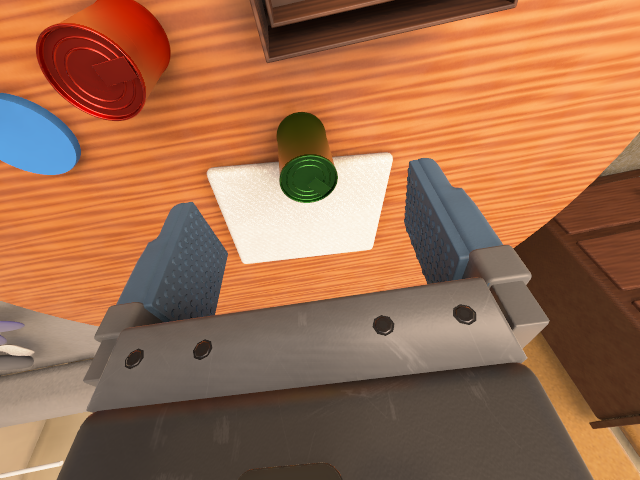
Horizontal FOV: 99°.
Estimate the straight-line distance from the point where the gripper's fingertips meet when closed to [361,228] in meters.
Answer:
0.346

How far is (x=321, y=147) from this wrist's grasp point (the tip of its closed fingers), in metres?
0.170

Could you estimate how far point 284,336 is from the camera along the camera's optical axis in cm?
6.4

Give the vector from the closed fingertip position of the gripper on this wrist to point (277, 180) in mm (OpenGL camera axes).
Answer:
(-51, 67, -236)

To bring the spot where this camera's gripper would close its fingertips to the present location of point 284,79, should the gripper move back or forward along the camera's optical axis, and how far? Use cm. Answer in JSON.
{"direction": "forward", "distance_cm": 15.8}

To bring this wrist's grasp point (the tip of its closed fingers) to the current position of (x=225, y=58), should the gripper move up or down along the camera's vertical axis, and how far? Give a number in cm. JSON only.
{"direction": "up", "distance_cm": 16.5}

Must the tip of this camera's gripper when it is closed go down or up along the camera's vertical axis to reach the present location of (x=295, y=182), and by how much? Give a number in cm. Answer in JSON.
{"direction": "up", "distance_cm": 4.8}

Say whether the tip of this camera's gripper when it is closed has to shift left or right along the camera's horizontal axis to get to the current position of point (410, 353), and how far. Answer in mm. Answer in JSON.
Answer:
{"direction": "right", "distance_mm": 25}

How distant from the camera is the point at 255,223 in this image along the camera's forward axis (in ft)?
1.389

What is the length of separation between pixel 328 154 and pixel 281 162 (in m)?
0.049

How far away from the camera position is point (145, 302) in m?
0.087

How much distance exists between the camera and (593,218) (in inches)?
56.22

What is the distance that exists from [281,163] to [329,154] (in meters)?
0.051

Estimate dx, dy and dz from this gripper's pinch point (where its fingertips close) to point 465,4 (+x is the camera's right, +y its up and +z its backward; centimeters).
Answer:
(11.5, 16.2, -7.2)

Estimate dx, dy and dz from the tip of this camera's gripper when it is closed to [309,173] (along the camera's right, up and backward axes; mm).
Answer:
(-4, 56, -151)

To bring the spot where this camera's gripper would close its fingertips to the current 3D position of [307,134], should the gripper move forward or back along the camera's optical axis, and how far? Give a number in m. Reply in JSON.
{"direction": "forward", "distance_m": 0.157}

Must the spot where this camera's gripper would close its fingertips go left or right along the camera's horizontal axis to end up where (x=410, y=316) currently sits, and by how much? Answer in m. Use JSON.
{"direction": "right", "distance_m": 0.027}

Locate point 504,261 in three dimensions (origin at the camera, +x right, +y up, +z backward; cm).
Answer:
(4.9, -0.6, -7.2)

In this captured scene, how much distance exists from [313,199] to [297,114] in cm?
10.1

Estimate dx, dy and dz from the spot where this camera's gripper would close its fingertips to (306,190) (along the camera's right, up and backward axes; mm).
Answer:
(-8, 41, -168)
